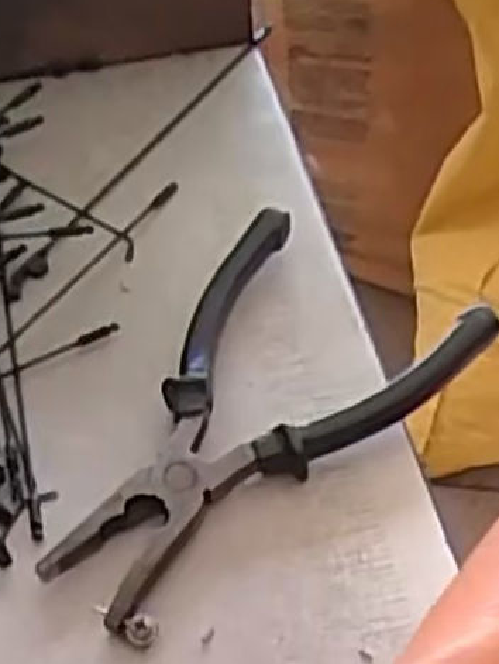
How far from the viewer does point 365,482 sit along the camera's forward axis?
1.256 ft

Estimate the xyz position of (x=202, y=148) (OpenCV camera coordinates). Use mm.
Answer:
(-21, -80, 500)

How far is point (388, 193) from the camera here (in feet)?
4.388

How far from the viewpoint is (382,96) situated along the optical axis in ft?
4.119

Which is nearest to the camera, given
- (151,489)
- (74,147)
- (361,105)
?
(151,489)

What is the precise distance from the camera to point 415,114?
4.185ft

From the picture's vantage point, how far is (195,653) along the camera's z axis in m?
0.339

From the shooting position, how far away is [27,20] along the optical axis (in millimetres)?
504

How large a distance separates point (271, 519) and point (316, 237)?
0.131m

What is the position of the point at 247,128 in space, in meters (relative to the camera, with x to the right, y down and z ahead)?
(-0.001, -0.090, 0.509)

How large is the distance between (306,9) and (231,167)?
705 mm

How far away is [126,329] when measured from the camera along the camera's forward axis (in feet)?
1.411

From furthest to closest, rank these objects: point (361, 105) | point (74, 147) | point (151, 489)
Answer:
point (361, 105), point (74, 147), point (151, 489)

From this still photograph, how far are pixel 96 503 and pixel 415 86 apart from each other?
961 millimetres

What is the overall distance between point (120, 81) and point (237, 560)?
0.265m

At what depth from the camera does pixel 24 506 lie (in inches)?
14.76

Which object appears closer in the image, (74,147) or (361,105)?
(74,147)

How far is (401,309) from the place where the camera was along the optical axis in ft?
4.996

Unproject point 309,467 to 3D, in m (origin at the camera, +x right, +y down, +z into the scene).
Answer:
(0.021, 0.047, 0.385)

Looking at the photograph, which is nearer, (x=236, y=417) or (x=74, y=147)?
(x=236, y=417)

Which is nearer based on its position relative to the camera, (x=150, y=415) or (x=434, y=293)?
(x=150, y=415)

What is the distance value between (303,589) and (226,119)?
0.790 feet

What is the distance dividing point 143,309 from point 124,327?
0.041 ft
